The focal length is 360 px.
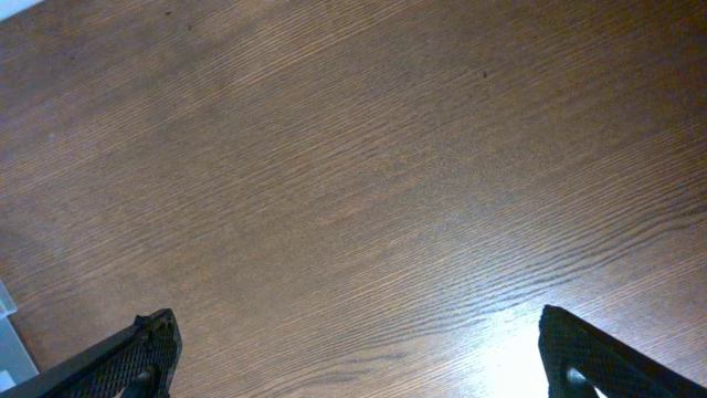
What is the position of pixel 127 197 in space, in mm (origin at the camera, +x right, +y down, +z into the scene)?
(-200, 0, 319)

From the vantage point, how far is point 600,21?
306mm

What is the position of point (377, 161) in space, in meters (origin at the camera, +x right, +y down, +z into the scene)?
(0.023, -0.031, 0.312)

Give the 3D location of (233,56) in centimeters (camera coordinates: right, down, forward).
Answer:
(-10.3, -12.5, 31.6)

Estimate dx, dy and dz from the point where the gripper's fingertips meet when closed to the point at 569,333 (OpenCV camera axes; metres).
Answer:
(0.049, -0.005, -0.016)

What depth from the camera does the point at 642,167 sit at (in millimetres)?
305

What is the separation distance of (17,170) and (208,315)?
8.61 inches

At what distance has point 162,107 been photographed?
0.318m

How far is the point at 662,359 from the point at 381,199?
27.6 cm

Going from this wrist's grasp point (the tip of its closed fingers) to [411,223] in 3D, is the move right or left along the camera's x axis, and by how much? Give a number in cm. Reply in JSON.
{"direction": "right", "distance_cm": 5.3}

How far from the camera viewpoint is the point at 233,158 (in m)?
0.316

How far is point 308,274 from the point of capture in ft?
1.030

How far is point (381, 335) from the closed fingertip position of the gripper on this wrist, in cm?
23.5

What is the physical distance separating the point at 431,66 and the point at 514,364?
268 millimetres

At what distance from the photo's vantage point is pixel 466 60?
31.0 cm

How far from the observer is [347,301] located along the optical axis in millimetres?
313

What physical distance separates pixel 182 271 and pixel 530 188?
313 mm

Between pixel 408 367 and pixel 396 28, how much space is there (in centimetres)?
29.6

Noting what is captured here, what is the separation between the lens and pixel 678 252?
30.4 cm

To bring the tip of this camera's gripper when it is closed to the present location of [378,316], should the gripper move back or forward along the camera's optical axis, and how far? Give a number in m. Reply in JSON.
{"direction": "forward", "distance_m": 0.217}

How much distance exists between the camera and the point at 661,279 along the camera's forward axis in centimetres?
30.4

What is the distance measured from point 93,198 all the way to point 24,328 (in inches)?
5.26
